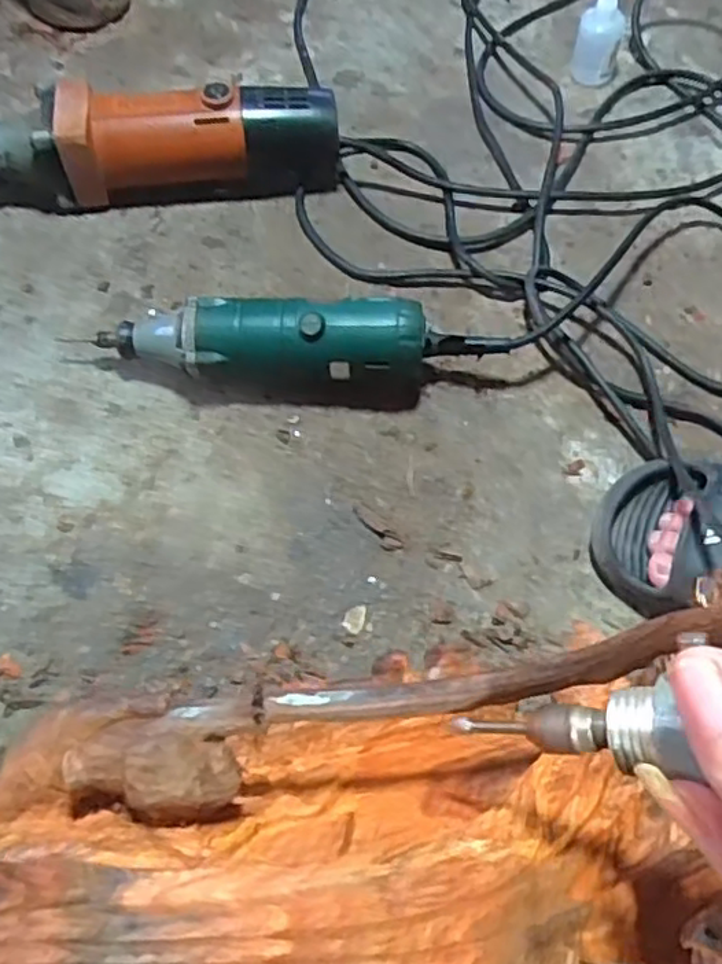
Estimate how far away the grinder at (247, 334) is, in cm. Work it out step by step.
Edge pixels: (67, 341), (425, 341)
Physical span ≈ 23.0 cm
Span in pixels = 425 − 67 = 358 px
Focal length ≈ 760 px
Depth = focal length × physical span ÷ span in pixels = 760 × 23.0 ÷ 358 = 48.8 cm
